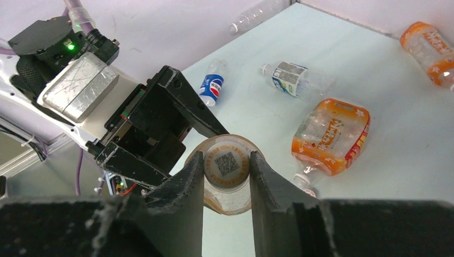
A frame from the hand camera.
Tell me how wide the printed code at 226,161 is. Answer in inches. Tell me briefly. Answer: Probably around 0.4 in.
